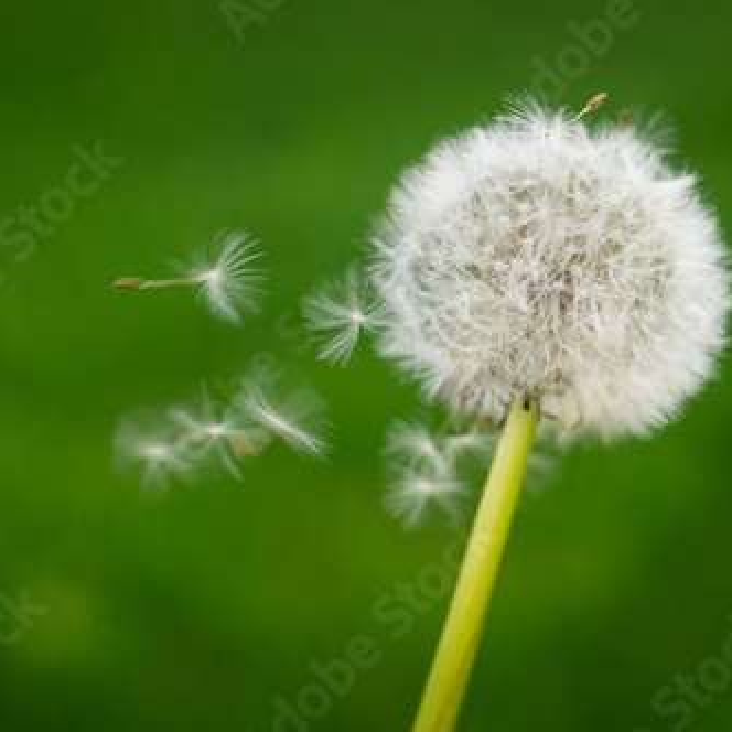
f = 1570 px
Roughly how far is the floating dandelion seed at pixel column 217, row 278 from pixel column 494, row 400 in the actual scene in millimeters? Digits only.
37
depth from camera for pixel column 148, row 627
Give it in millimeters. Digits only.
288
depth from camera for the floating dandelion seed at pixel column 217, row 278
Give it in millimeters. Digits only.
193
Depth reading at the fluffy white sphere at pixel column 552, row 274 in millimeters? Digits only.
180
